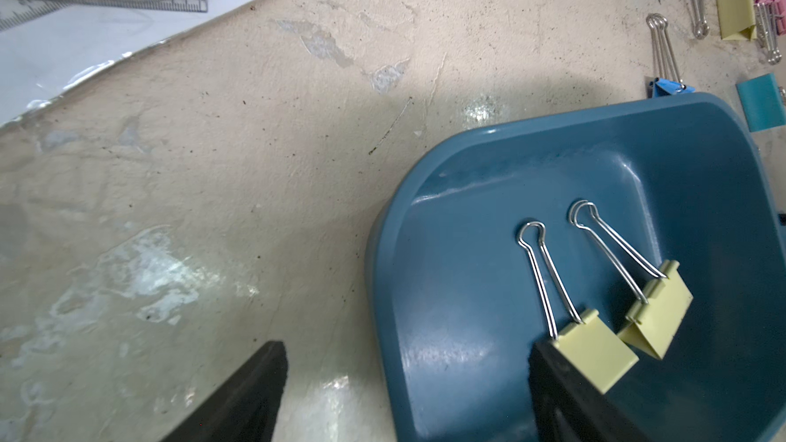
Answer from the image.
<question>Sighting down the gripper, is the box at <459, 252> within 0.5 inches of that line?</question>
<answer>No</answer>
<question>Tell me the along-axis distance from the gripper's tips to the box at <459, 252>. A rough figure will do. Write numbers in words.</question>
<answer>Three inches</answer>
